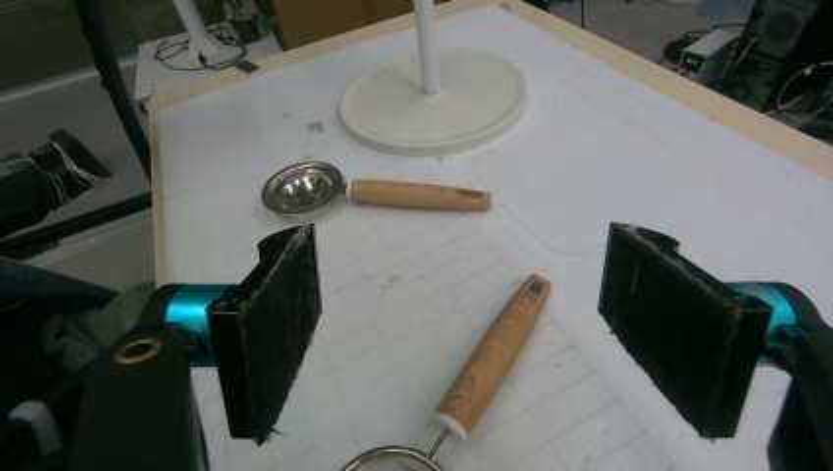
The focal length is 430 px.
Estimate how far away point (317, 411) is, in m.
0.26
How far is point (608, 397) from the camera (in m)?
0.24
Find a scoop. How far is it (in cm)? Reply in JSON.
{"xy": [307, 183], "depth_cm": 39.6}
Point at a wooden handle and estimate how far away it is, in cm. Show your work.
Pixel: (374, 191)
Edge pixels: (348, 190), (489, 200)
Span in the image = √((489 − 348)² + (200 − 190)²) = 141 px
True span ≈ 11.9 cm
Distance from the camera = focal length × true span / span in the image = 430 × 11.9 / 141 = 36.3 cm
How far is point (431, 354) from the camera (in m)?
0.28
